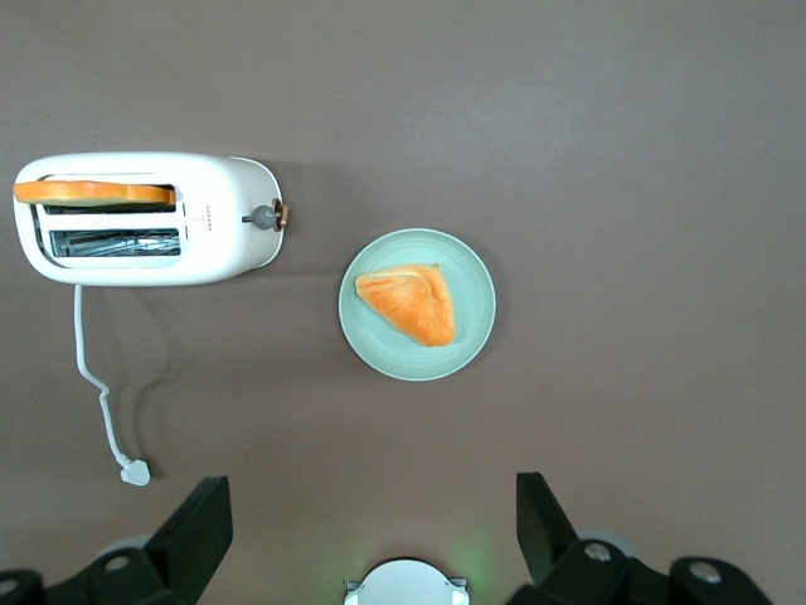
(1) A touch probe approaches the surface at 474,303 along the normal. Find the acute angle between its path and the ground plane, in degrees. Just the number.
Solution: 84
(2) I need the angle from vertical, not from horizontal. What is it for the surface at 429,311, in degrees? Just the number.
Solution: 63
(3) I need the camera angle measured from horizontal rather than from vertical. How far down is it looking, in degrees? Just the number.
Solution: 78
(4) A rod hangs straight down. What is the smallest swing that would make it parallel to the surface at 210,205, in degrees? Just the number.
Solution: 84
